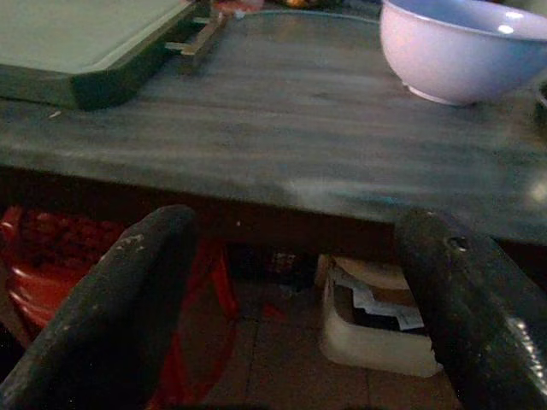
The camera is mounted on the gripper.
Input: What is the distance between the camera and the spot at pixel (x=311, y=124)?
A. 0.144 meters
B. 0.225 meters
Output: B
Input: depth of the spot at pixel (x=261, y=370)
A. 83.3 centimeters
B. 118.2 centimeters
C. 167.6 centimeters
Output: A
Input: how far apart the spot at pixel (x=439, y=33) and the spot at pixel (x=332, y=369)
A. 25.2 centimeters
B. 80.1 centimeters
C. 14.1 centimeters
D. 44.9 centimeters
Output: B
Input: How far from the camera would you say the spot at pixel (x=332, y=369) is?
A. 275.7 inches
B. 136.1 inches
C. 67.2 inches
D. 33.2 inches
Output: D
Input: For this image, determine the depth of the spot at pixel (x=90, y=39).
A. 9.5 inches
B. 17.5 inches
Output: A
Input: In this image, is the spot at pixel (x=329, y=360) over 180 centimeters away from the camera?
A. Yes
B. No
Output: B
